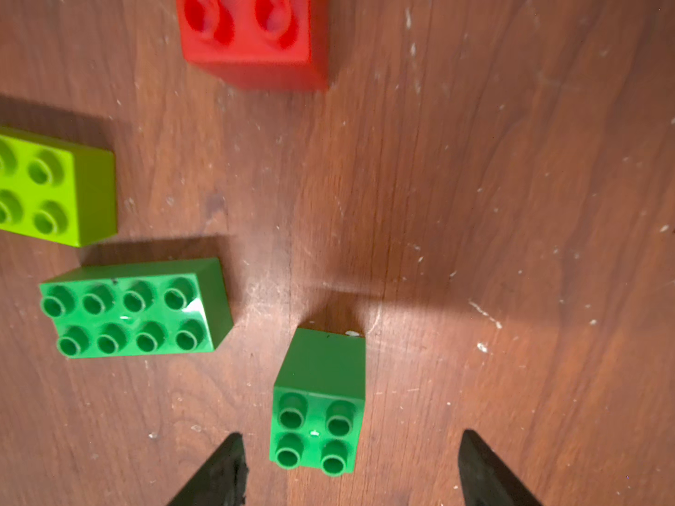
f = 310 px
If the small green square brick near column 319, row 400 is tapped gently on its right side as the camera sees it, so it shifts a bit, are the dark green oblong brick near column 136, row 309 and the small green square brick near column 319, row 400 closer together or further apart afterwards?
Closer together
Trimming the picture strip by strip from its top, does the small green square brick near column 319, row 400 survive longer than the lime oblong brick near column 15, row 177?
Yes
If the dark green oblong brick near column 136, row 309 and the red square brick near column 256, row 42 traded places, would the red square brick near column 256, row 42 end up to the right or left of the dark green oblong brick near column 136, row 309?
Left
To crop the red square brick near column 256, row 42 out of the photo while keeping the small green square brick near column 319, row 400, which edge should you trim from: bottom or top?
Top
If the image is cropped to the columns between its left edge and the red square brick near column 256, row 42's center, is the lime oblong brick near column 15, row 177's center inside the crop?
Yes
